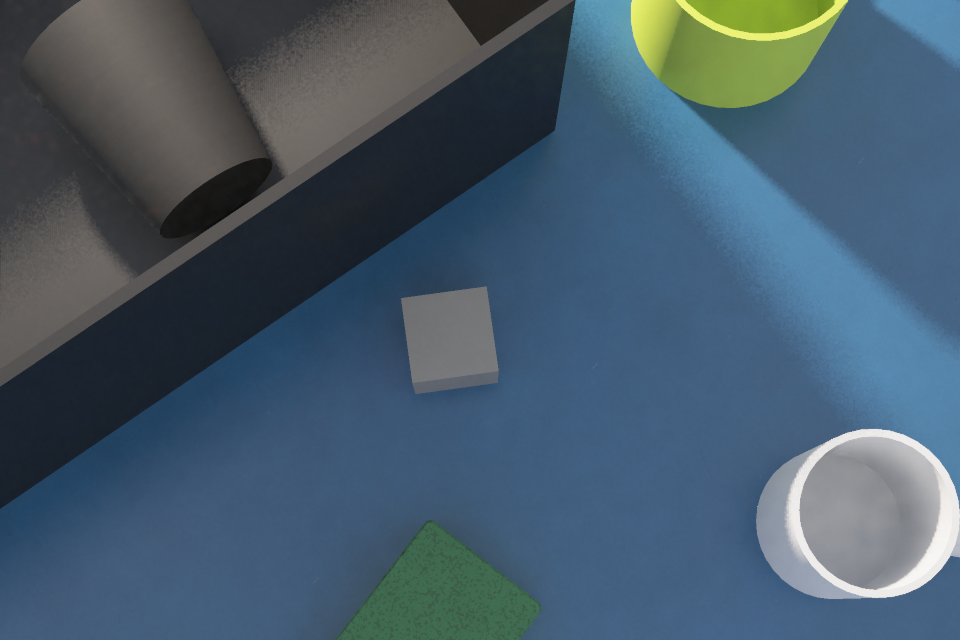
<question>What's the 3D distance the cube at (450, 340) to the surface at (5, 128)?</question>
<answer>Somewhere around 23.7 cm.</answer>
<question>Roughly how much farther back than the surface at (432, 121) is the surface at (866, 331)?</question>
<answer>Looks like 12.7 cm.</answer>
<question>Could you estimate how far the surface at (632, 577) is from the camera?</question>
<answer>Looks like 74.0 cm.</answer>
<question>Work out how far the cube at (450, 340) is from the camera's viewpoint.</question>
<answer>The cube at (450, 340) sits about 72.0 cm away.</answer>
<question>Please give distance of the surface at (432, 121) from the surface at (632, 577).</question>
<answer>Close to 23.6 cm.</answer>
